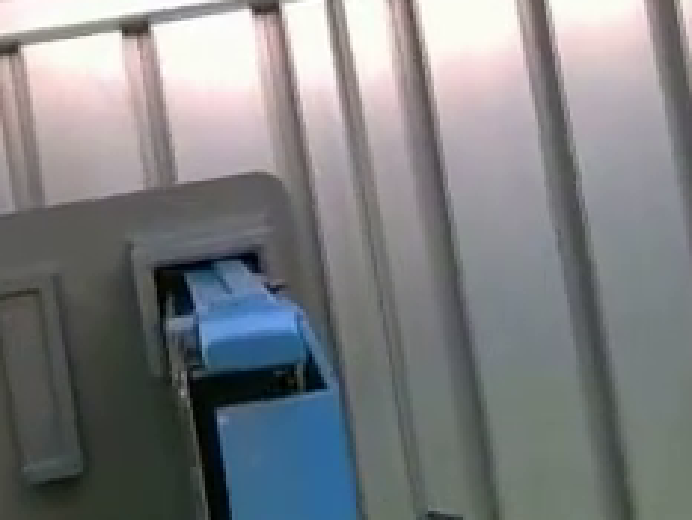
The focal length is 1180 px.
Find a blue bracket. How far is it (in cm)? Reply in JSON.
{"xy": [286, 456], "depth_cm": 19.3}
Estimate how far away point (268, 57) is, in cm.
35.6
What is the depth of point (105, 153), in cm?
35.1
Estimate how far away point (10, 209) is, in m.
0.348
